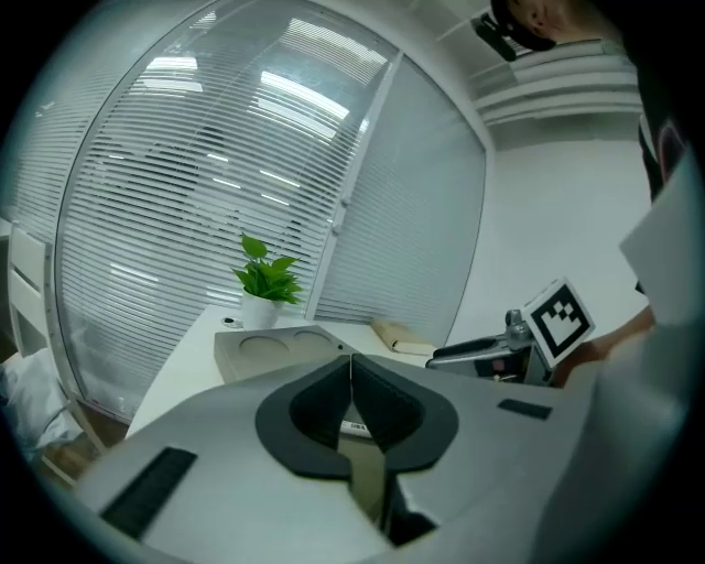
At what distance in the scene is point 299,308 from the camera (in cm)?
55.0

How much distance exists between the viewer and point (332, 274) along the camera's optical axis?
23.38 inches

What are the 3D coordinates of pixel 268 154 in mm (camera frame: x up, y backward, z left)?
(384, -407, 256)

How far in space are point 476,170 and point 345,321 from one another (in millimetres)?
1477

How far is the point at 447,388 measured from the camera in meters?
0.063

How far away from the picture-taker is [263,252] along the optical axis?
1.032 ft

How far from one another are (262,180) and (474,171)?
1.422 m

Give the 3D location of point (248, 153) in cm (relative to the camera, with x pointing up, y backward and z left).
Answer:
(37.5, -37.5, 30.6)

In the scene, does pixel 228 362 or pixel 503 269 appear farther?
pixel 503 269

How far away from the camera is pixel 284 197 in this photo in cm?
46.2

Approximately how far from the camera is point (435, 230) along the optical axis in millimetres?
823

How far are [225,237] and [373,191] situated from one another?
1.788ft

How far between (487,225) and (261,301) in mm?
1525

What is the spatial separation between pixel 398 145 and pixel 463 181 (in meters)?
0.611

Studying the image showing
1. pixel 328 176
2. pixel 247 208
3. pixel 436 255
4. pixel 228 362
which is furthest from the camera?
pixel 436 255

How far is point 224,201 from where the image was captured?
0.378m

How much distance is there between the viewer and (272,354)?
235mm

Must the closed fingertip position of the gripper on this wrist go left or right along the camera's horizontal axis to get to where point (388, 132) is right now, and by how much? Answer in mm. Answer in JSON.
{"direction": "right", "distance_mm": 154}

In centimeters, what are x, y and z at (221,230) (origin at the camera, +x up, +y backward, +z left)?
(13.9, -39.2, 36.9)

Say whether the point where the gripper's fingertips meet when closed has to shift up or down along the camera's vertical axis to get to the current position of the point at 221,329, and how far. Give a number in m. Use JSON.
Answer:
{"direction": "down", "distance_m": 0.060}

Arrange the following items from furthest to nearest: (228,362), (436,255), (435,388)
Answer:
(436,255) > (228,362) > (435,388)

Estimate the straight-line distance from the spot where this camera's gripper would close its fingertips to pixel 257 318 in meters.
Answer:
0.317

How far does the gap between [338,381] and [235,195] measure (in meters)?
0.538

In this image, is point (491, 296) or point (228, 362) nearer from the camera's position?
point (228, 362)

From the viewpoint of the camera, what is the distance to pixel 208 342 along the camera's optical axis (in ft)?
0.821

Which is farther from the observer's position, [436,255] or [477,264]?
[477,264]

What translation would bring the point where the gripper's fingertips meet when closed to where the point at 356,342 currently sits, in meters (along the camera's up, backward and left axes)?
(-0.142, -0.388, -0.007)
